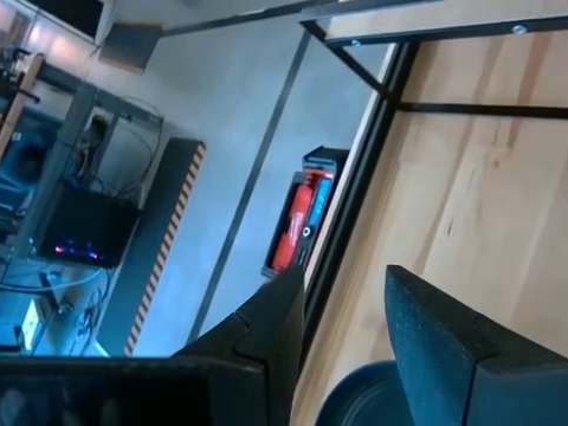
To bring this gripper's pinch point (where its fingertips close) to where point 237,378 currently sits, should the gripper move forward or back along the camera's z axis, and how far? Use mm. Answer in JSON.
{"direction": "back", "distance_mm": 66}

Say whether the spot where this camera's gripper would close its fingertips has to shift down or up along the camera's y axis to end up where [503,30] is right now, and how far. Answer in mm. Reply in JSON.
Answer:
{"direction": "up", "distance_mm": 135}

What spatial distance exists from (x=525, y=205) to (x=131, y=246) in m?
2.76

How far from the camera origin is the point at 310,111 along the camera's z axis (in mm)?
1890

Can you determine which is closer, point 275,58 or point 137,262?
point 275,58

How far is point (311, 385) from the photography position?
1.379ft

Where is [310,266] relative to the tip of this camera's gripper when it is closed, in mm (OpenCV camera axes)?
(13, 43, 342)

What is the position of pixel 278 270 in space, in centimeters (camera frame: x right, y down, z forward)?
(-1.4, 17.1, 114.8)

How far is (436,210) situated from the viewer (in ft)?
1.24

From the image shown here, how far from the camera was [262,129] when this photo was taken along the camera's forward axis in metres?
2.13

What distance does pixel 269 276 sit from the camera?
1158mm

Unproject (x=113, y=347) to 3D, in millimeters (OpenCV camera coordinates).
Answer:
(-1109, 876, 2566)

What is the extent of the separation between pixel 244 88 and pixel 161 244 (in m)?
1.11

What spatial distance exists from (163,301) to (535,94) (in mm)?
2290

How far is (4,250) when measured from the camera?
266.7 centimetres

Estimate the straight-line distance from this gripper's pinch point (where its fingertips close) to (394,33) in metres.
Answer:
0.24

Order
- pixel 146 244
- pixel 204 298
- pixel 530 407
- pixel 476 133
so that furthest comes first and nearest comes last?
pixel 146 244, pixel 204 298, pixel 476 133, pixel 530 407

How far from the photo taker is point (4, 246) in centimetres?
267.7

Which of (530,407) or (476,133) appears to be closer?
(530,407)

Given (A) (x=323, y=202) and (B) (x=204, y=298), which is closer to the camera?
(A) (x=323, y=202)

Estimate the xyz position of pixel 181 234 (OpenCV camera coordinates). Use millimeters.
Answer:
(-619, 134, 2390)

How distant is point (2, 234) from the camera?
2747 millimetres

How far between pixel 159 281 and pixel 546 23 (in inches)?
96.25

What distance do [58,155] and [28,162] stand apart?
0.628 feet

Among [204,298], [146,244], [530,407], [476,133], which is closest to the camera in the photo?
[530,407]

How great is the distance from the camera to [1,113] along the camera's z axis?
7.928 feet

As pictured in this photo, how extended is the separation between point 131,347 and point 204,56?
2.06 m
